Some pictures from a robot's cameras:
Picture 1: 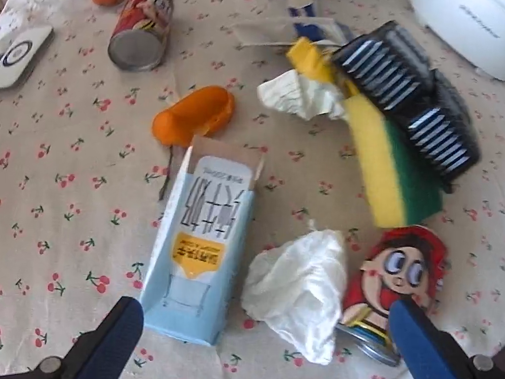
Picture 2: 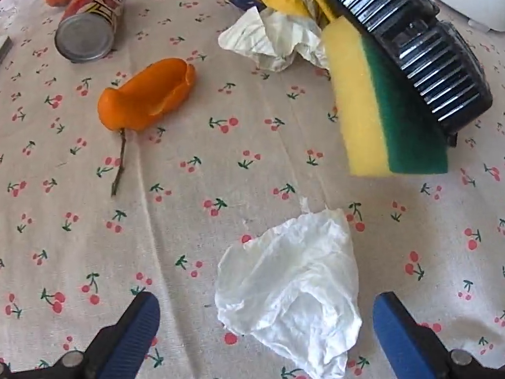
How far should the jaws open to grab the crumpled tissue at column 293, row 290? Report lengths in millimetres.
That'd be about 63 millimetres.
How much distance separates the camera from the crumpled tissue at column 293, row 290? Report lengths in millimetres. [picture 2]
The camera is 132 millimetres from the crumpled tissue at column 293, row 290.
